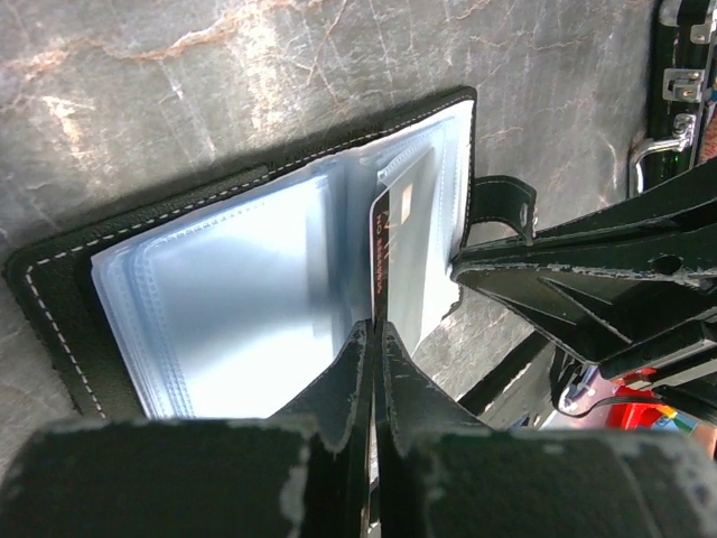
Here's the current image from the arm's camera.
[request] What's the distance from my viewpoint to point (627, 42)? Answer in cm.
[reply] 29.0 cm
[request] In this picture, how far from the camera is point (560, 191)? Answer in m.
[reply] 0.292 m
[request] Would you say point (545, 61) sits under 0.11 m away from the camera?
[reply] no
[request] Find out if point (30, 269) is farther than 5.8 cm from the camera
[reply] yes
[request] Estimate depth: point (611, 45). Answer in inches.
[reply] 10.7 in
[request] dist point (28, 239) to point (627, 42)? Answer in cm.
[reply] 32.9 cm
